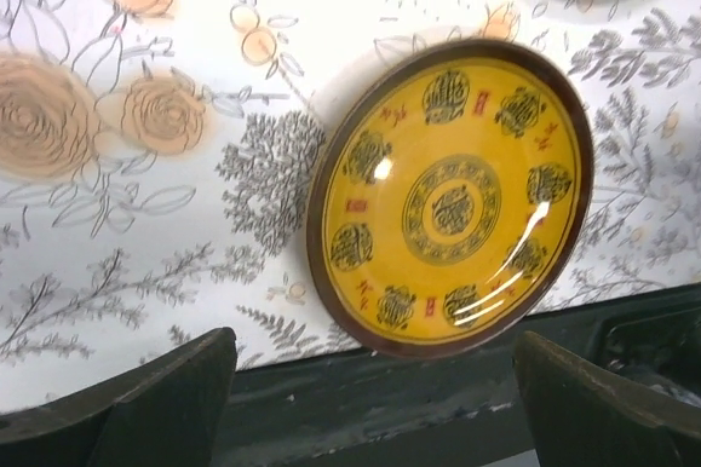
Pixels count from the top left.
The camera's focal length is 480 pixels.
remaining fingertip advance to the amber plate at x=450, y=195 - 9.6 cm
sideways alignment to the amber plate at x=450, y=195 - right: 3.6 cm
